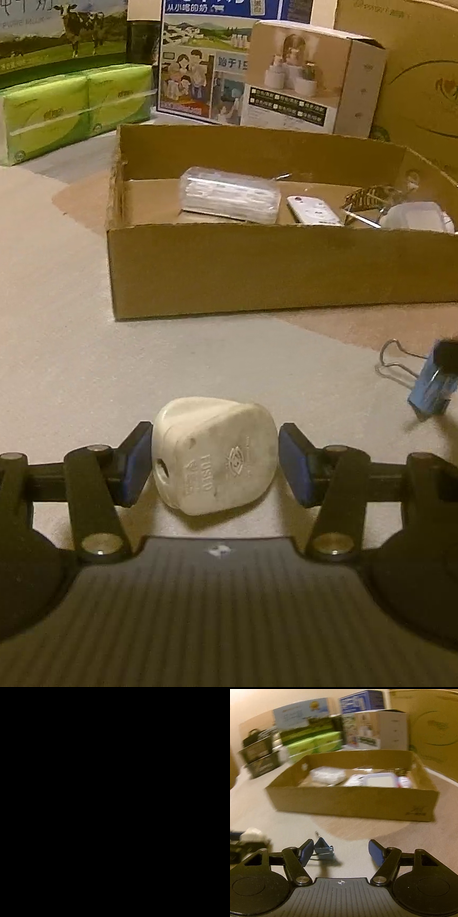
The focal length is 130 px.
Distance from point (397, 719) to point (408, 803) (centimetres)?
About 30.0 cm
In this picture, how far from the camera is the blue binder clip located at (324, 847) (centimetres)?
About 13.6 cm
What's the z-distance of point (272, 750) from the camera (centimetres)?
About 55.8 cm
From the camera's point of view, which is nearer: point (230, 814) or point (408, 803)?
Point (408, 803)
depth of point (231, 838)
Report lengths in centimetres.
About 15.9 cm
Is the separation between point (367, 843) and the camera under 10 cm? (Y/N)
N
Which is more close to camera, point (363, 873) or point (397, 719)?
Point (363, 873)
